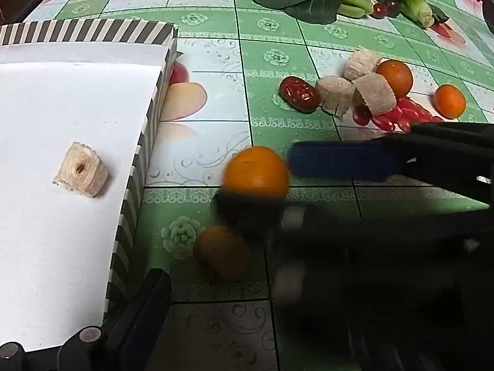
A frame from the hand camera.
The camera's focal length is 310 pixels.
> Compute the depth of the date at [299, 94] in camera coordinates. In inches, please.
7.4in
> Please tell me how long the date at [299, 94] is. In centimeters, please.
3.0cm
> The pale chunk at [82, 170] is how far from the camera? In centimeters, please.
12.6cm
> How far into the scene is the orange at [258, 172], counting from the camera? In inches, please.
5.3in
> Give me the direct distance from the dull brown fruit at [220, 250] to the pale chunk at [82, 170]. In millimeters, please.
74mm
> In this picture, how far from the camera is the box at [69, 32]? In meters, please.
0.168m
